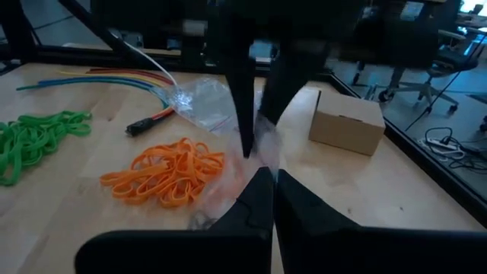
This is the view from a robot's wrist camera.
If the image centre were the origin and the x-axis pointed right, would the cardboard box at pixel (347, 124)'s x value be negative or positive? Return JSON.
Answer: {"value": "positive"}
Would you need to subtract from the cardboard box at pixel (347, 124)'s x-coordinate to reach the centre's x? Return JSON.
Answer: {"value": "yes"}
